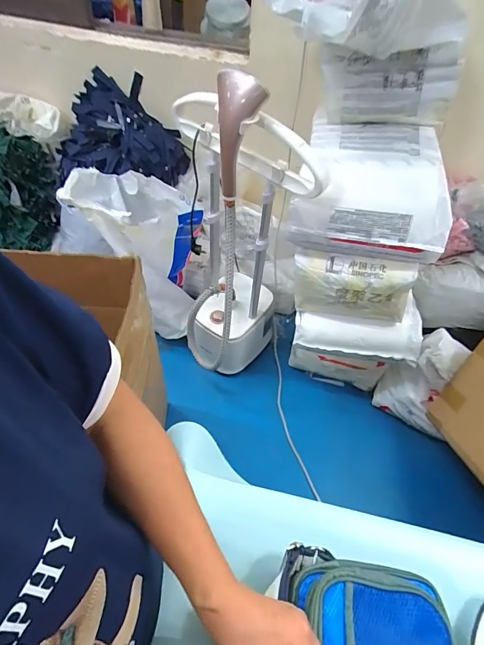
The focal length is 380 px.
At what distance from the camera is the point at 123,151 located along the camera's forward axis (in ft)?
4.03

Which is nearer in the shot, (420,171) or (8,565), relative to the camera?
(8,565)

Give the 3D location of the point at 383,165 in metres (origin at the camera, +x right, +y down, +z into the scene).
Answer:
(0.328, -0.366, 0.885)

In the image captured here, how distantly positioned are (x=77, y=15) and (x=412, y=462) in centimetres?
167.5

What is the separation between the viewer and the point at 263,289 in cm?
133.1

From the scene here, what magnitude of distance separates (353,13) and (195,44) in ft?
1.78

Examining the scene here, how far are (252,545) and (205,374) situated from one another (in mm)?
915

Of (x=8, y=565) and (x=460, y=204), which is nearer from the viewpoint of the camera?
(x=8, y=565)

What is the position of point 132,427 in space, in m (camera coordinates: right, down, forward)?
(-0.094, 0.090, 0.329)

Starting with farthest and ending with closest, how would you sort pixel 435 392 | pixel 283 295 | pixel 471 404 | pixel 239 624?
pixel 283 295 > pixel 435 392 > pixel 471 404 > pixel 239 624

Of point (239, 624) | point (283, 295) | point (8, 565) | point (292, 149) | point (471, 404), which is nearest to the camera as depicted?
point (8, 565)

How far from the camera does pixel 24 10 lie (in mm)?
1120

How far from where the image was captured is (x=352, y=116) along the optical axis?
97.2 centimetres

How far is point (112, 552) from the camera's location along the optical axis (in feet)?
0.84

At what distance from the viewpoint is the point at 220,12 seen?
1.24 metres

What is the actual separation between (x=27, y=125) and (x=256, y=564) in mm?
1370

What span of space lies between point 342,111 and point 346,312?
1.764 feet

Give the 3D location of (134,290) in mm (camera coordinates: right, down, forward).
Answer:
(-209, -62, 741)

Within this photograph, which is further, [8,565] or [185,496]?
[185,496]

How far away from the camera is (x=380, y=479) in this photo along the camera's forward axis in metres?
1.19

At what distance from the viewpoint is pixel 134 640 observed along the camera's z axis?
31.4cm

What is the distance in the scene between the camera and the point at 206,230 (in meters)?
1.44

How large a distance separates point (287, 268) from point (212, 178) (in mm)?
594
